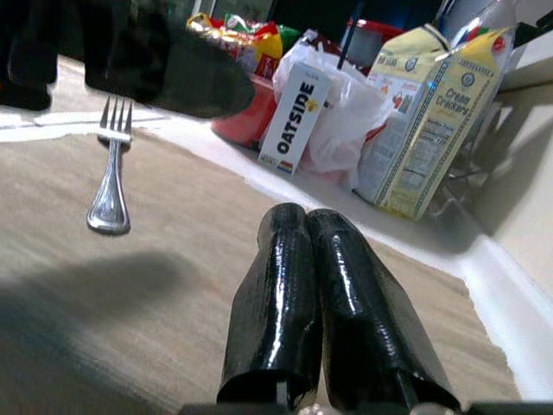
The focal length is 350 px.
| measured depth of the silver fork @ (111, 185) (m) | 0.211 |
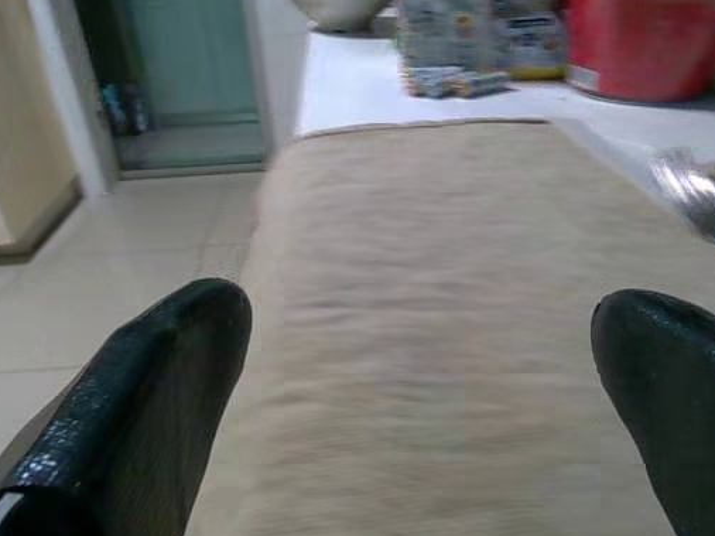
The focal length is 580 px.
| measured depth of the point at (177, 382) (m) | 0.075 |
